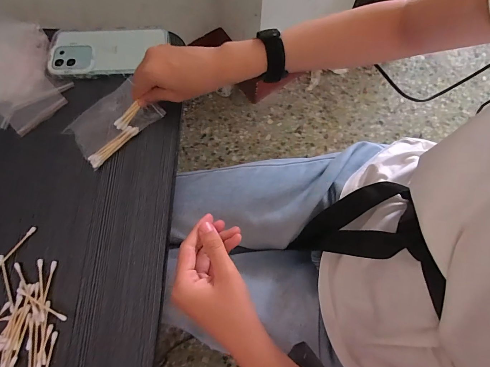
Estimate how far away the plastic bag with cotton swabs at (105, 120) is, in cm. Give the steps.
Opposite edges: (86, 159), (156, 104)
Real size across the view: about 12.0 cm
Size in pixels = sqrt((156 - 86)^2 + (159 - 104)^2) = 89 px
Focal length: about 280 px
Depth = focal length * real size / size in pixels = 280 * 12.0 / 89 = 37.8 cm
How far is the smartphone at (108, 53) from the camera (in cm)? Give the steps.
Opposite edges: (50, 45), (169, 42)
Real size across the view: about 17.0 cm
Size in pixels = sqrt((169 - 50)^2 + (45 - 42)^2) = 119 px
Depth = focal length * real size / size in pixels = 280 * 17.0 / 119 = 40.0 cm
